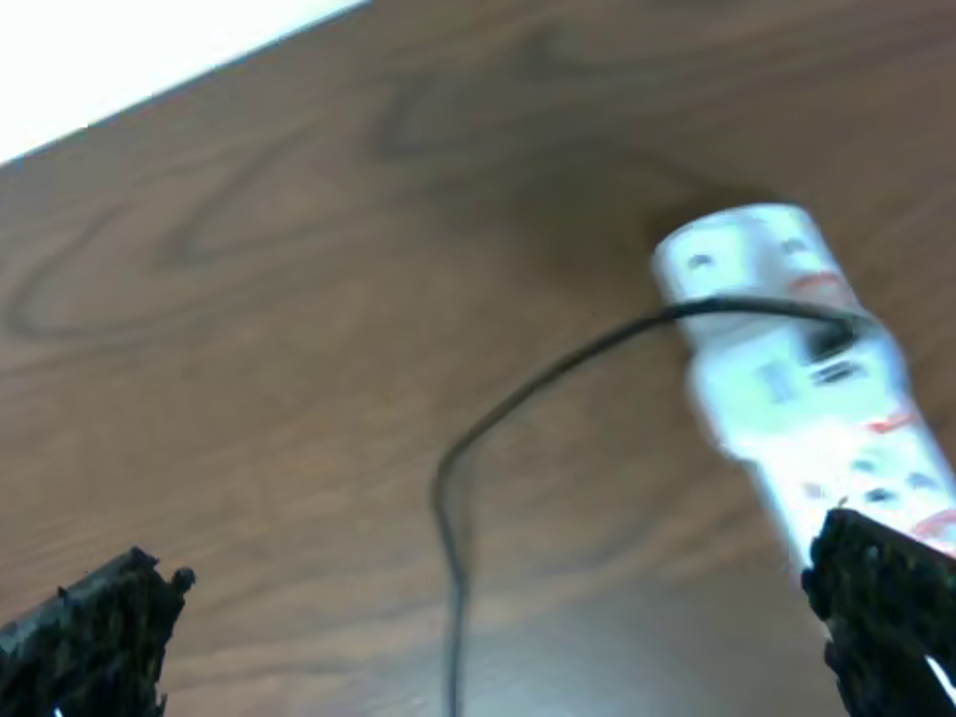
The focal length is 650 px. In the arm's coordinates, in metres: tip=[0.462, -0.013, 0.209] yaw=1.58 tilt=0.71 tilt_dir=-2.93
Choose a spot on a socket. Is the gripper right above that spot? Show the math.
Socket: at (789, 379)
Where the gripper would land: (542, 549)
Offset right in the picture ≈ 0.097 m
Offset up in the picture ≈ 0.064 m
Picture right, in the arm's axes = (cos(yaw), sin(yaw)) = (cos(1.58), sin(1.58)) = (-0.009, 1.000)
Picture up, in the arm's axes = (-sin(yaw), cos(yaw)) = (-1.000, -0.009)
Move = offset right × picture right + offset up × picture up = 0.097 × (-0.009, 1.000) + 0.064 × (-1.000, -0.009) = (-0.065, 0.096) m
New position = tip + move = (0.462, -0.013) + (-0.065, 0.096) = (0.397, 0.083) m
Length of the move = √((-0.065)² + 0.096²) = 0.116 m
Lined up (within 0.02 m)? 0.116 ≥ 0.02, so no
